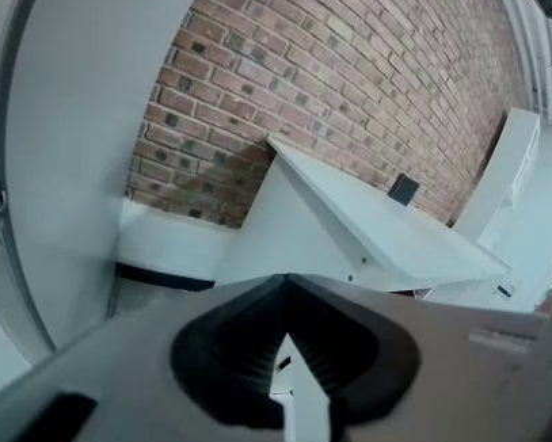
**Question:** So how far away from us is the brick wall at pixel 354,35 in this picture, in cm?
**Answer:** 51.2cm

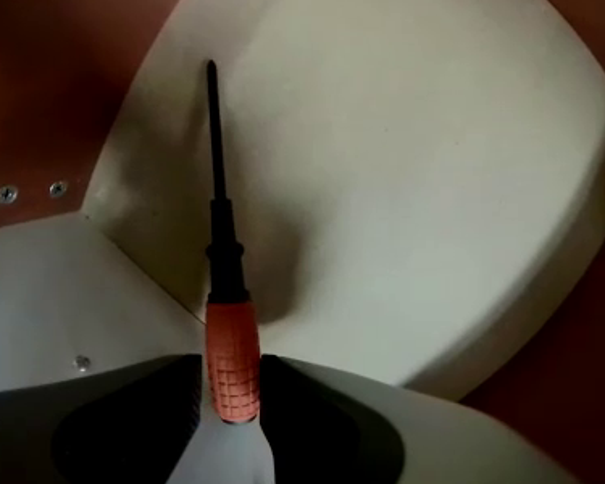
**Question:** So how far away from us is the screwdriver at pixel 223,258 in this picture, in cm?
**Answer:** 9.4cm

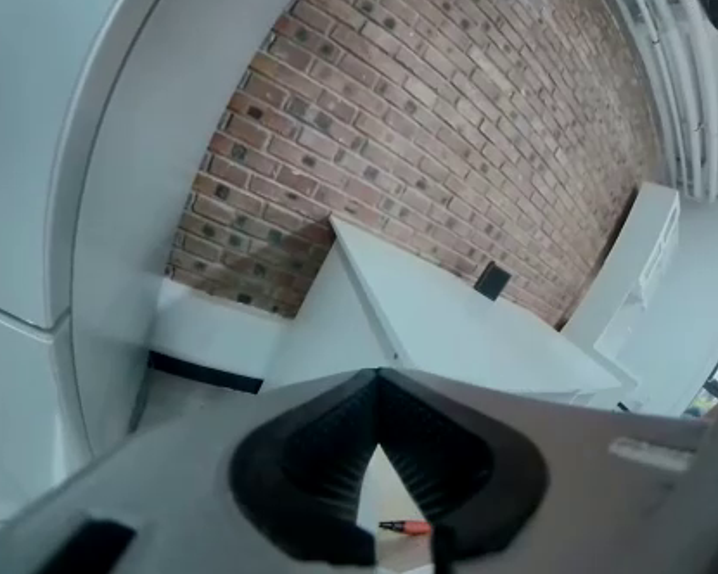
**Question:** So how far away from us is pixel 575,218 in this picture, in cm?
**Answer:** 112.8cm

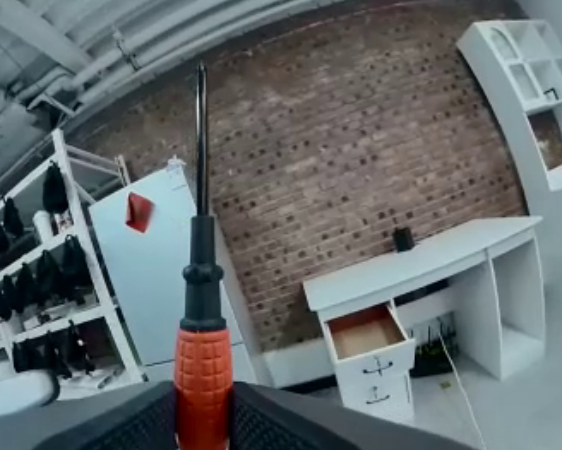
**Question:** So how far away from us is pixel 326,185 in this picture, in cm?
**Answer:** 170.0cm

